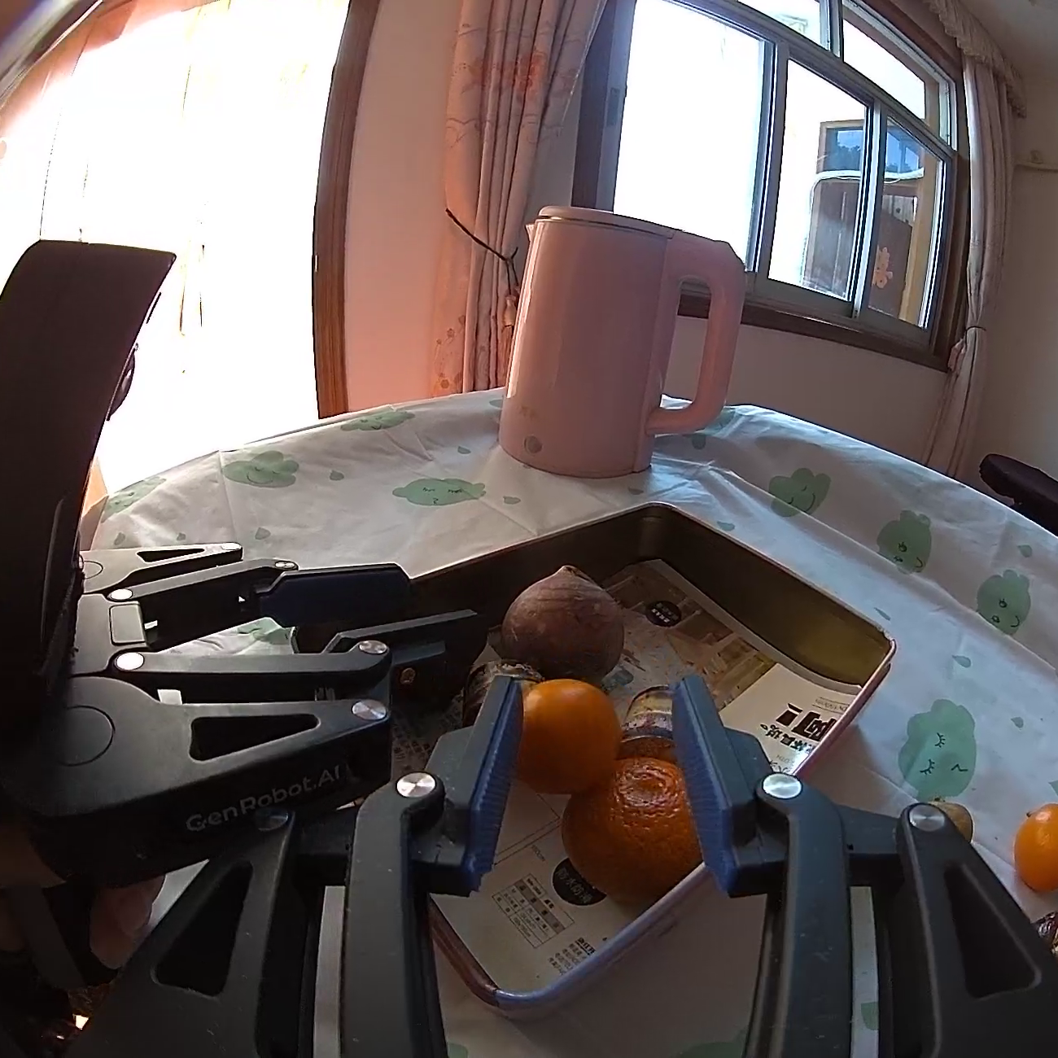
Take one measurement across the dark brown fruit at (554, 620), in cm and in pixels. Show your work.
Real size ≈ 4.6 cm
Edge pixels: (514, 600), (621, 653)
Apparent size = √((621 − 514)² + (653 − 600)²) = 119 px
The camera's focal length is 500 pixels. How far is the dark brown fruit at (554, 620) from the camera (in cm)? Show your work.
Distance from the camera = focal length × real size / apparent size = 500 × 4.6 / 119 = 19.3 cm
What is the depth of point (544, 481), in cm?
38.5
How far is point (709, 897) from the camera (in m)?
0.134
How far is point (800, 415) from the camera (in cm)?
148.4
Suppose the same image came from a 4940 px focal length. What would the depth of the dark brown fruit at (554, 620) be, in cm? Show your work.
Distance from the camera = focal length × real size / apparent size = 4940 × 4.6 / 119 = 191.0 cm
